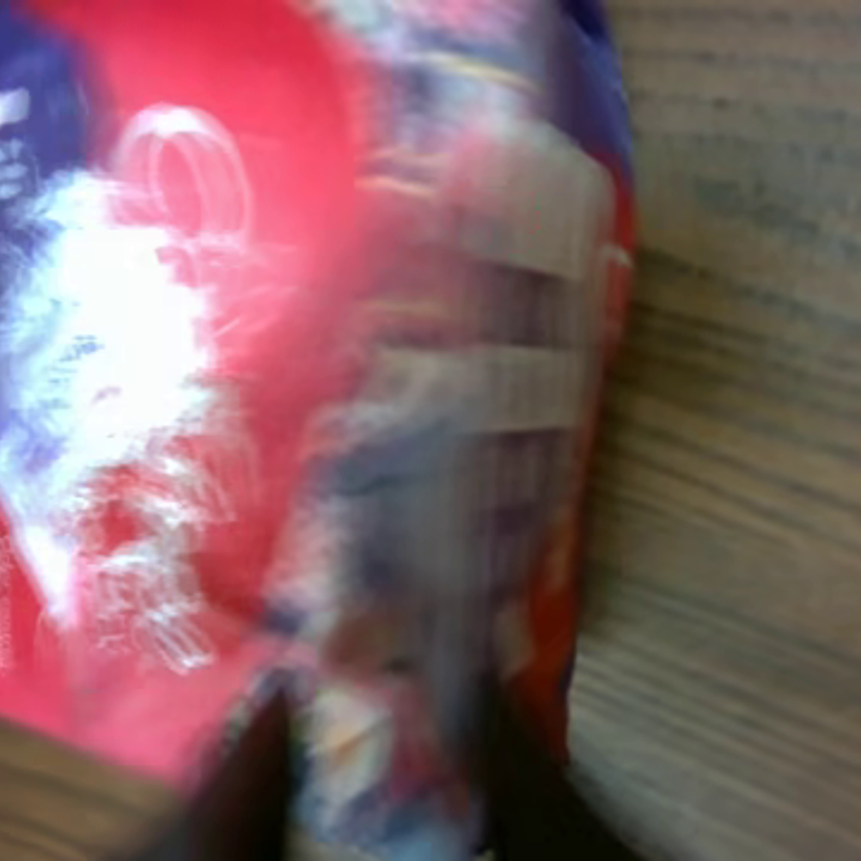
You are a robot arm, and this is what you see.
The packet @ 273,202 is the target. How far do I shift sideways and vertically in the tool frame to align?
left 0.016m, up 0.054m

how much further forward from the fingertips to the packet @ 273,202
0.041m

